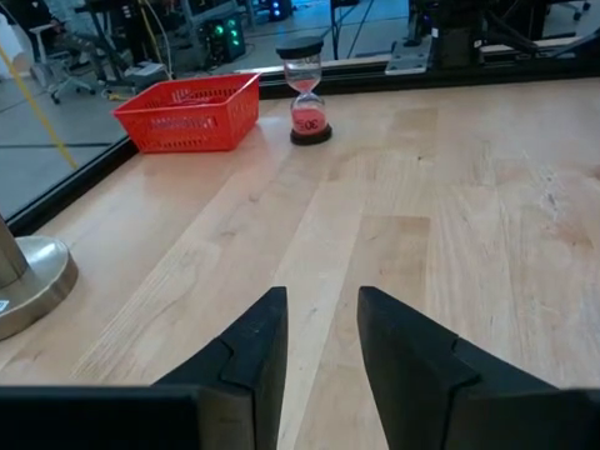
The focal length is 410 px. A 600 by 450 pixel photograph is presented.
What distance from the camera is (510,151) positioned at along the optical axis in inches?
13.85

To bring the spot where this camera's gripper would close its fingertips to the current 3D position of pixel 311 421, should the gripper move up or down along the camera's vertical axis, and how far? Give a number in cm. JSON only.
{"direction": "down", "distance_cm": 6.9}

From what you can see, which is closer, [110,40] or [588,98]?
[588,98]

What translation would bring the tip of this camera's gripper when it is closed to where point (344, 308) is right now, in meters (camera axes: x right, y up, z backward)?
(0.020, -0.028, -0.125)

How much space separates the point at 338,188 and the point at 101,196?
0.798 feet

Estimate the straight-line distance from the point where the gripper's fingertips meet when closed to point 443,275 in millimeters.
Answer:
157

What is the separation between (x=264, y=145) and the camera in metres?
0.45

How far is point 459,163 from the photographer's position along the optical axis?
0.35 m

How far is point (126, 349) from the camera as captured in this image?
0.763ft

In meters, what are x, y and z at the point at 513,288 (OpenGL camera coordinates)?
(0.118, -0.035, -0.229)

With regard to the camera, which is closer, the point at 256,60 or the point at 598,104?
the point at 598,104

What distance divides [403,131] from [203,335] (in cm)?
29.4

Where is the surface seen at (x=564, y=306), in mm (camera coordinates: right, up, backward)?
(136, -42, -213)

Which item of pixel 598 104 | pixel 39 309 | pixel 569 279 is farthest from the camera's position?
pixel 598 104

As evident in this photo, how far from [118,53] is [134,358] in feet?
14.18

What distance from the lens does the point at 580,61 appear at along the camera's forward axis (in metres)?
0.45

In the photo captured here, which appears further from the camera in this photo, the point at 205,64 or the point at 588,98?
the point at 205,64

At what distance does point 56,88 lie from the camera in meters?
4.04

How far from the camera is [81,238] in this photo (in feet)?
1.14

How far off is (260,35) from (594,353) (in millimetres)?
5076

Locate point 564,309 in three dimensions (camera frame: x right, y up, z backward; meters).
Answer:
(0.135, -0.043, -0.212)

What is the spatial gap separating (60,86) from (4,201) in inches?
88.85

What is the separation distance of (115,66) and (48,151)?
4.292 feet

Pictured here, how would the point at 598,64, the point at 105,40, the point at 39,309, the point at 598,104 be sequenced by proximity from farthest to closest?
the point at 105,40, the point at 598,64, the point at 598,104, the point at 39,309

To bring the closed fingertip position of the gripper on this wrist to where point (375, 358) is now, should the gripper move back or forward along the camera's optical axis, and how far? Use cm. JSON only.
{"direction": "back", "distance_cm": 2.0}

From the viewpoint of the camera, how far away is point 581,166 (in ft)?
1.04

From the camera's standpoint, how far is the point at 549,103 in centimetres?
42.0
